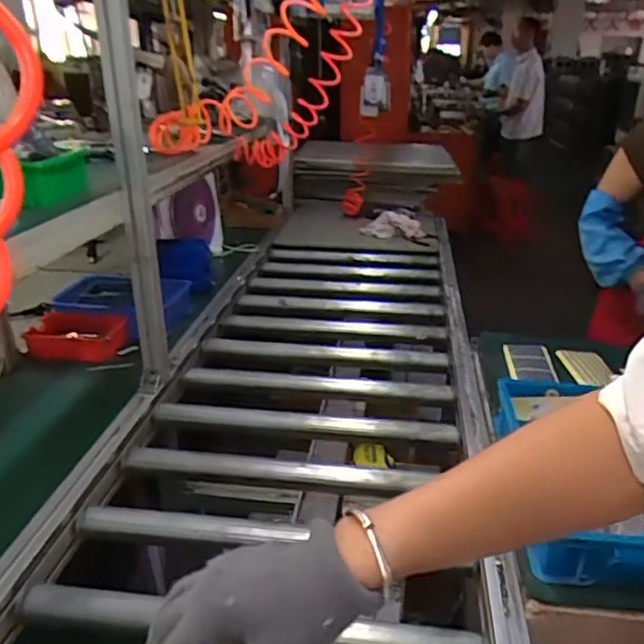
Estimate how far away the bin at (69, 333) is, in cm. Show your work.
Edge pixels: (23, 333), (127, 340)
Actual size ≈ 24.5 cm
Size in pixels = √((127 − 23)² + (340 − 333)²) = 104 px
Focal length ≈ 590 px
Depth = focal length × actual size ÷ size in pixels = 590 × 24.5 ÷ 104 = 139.0 cm
